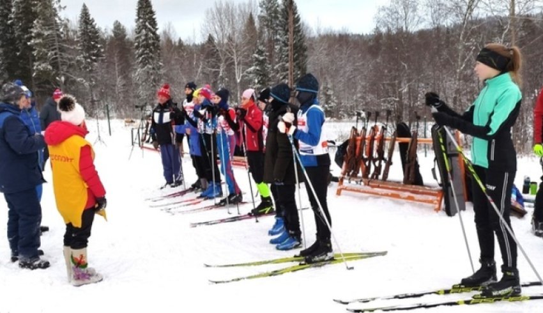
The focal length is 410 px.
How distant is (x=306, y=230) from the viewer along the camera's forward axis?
547cm

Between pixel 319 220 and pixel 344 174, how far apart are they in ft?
10.2

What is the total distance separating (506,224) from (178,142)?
655cm

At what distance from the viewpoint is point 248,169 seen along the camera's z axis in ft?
21.3

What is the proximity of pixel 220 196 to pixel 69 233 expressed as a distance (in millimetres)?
3758

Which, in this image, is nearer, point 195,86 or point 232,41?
point 195,86

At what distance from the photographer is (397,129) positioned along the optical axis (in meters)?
6.83

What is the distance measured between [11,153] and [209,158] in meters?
3.76

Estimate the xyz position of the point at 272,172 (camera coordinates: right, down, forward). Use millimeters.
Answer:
(12, 197, 4957)

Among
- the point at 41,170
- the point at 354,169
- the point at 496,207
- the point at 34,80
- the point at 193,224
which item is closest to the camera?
the point at 496,207

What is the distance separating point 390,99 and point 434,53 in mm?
4163

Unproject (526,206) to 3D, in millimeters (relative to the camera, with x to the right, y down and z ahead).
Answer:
(3782, 735, 6074)

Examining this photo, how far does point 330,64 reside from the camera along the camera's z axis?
1807 inches

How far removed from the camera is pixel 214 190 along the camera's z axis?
739cm

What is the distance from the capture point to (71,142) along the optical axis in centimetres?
374

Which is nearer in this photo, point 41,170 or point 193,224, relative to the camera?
point 41,170

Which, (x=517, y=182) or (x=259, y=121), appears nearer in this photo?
(x=259, y=121)

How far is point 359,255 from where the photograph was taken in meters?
4.35

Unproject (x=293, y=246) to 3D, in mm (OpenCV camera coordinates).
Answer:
(256, 1049, 4746)

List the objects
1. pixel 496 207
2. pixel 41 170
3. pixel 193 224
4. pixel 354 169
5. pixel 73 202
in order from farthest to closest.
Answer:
1. pixel 354 169
2. pixel 193 224
3. pixel 41 170
4. pixel 73 202
5. pixel 496 207

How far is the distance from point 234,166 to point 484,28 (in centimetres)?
1914

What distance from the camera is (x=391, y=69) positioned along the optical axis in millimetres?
29219

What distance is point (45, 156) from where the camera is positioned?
361 inches
